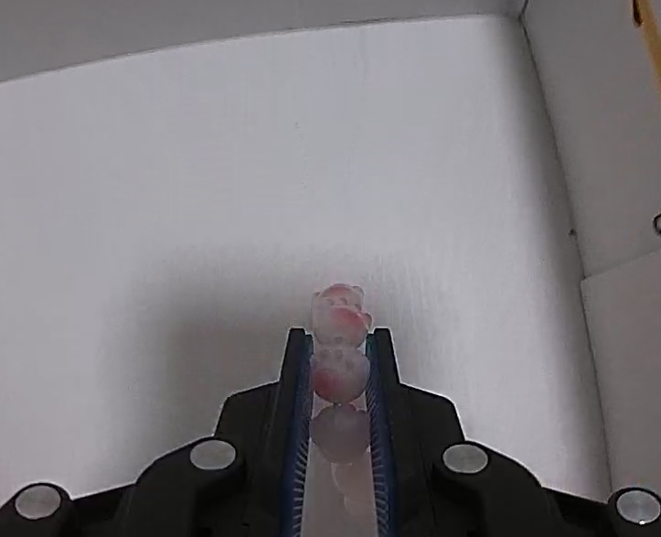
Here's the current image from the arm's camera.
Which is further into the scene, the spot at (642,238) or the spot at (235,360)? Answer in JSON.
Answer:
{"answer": "spot at (235,360)"}
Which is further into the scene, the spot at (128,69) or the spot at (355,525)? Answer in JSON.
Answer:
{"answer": "spot at (128,69)"}
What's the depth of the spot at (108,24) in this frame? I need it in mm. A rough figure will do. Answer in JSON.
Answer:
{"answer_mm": 192}
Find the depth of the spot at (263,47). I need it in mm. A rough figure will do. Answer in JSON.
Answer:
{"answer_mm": 210}
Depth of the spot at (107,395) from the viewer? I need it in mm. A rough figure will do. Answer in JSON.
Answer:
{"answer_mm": 190}
